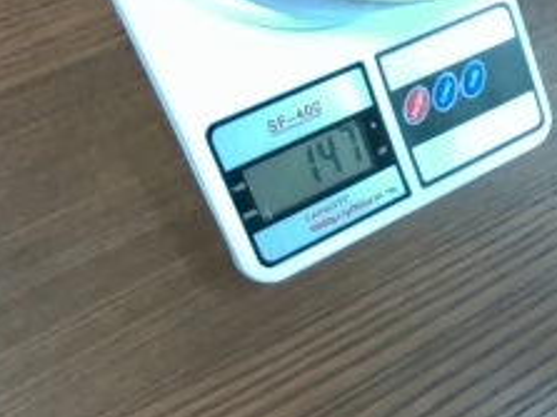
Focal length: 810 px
true distance point (488, 350) to point (248, 400) = 107 mm
distance from camera to point (283, 143) = 296 mm
point (193, 88) distance from viewpoint = 283 mm
point (538, 103) z distance from camera = 336 mm
point (488, 350) z distance from camera = 338 mm
